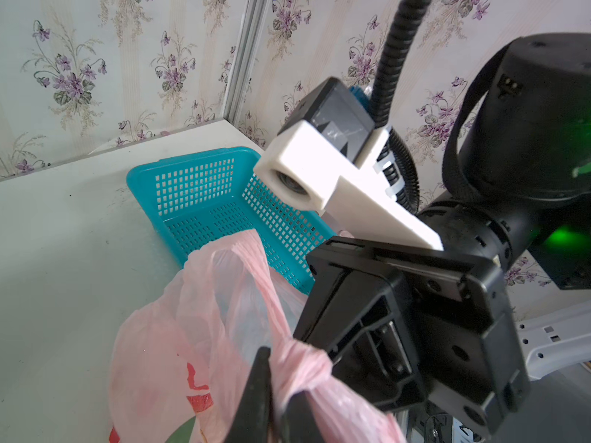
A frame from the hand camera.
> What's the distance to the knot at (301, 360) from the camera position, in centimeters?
Around 8 centimetres.
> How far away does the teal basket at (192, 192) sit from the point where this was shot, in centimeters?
About 47 centimetres.
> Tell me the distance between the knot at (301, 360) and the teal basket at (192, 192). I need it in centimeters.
Looks like 45 centimetres.
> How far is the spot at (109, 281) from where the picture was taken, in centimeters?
I'd say 35 centimetres.
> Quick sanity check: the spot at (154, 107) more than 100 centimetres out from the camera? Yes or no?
No.
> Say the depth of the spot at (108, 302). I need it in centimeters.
It's about 33 centimetres away.
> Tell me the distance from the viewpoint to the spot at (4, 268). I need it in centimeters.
Its depth is about 30 centimetres.
